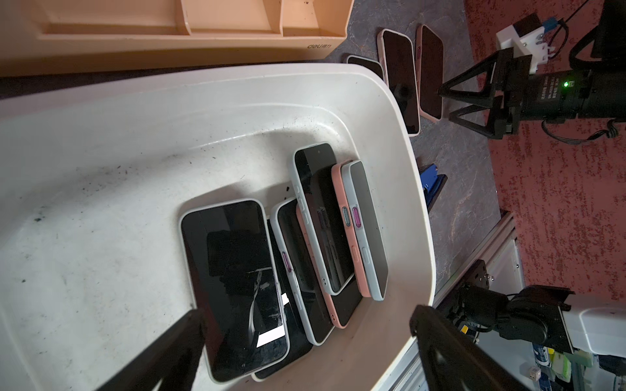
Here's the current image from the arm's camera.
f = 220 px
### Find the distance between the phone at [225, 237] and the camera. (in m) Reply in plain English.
Looking through the camera, the phone at [225, 237] is about 0.198 meters away.

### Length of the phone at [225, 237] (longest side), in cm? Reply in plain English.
The longest side of the phone at [225, 237] is approximately 15.2 centimeters.

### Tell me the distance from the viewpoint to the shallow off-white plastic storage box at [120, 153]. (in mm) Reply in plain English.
From the lens, the shallow off-white plastic storage box at [120, 153] is about 167 millimeters away.

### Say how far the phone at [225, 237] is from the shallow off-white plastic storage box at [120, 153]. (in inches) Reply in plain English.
The straight-line distance between the phone at [225, 237] and the shallow off-white plastic storage box at [120, 153] is 3.9 inches.

